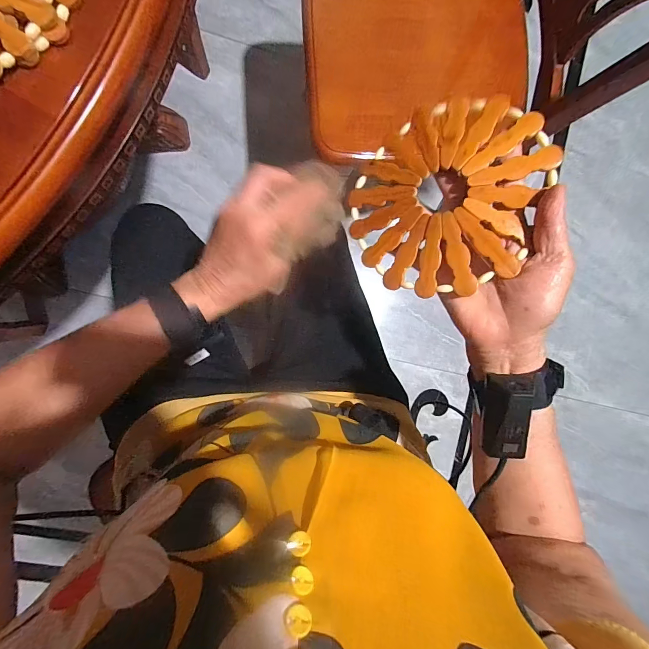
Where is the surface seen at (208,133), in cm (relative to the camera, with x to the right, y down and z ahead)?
(-32.5, -53.6, 96.1)

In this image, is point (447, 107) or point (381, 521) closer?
point (381, 521)

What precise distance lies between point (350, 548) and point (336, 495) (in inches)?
1.19

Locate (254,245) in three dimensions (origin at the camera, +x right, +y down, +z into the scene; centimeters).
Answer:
(-6.3, -7.1, 30.8)

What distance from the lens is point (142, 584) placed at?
0.172 m

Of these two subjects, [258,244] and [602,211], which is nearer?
[258,244]

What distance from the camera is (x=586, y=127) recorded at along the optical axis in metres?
1.062

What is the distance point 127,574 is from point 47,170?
0.920 feet

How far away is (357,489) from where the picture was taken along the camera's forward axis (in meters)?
0.227

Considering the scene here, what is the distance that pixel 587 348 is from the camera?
1091 millimetres

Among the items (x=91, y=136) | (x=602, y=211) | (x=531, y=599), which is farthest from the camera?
(x=602, y=211)

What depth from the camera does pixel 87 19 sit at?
0.824 ft

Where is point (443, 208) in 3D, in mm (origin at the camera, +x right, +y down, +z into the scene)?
(97, -94, 278)

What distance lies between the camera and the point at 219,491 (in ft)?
0.727

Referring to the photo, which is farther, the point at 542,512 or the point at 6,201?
the point at 542,512

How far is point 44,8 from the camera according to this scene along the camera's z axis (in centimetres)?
23.8

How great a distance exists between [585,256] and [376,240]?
1142 millimetres

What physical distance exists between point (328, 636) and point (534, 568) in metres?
0.199

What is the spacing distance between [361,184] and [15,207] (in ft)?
0.910

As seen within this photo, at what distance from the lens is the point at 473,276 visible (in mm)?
275

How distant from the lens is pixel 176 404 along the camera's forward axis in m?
0.396

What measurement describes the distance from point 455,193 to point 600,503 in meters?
1.340

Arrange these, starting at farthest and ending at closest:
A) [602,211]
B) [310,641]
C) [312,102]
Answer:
[602,211] > [312,102] > [310,641]
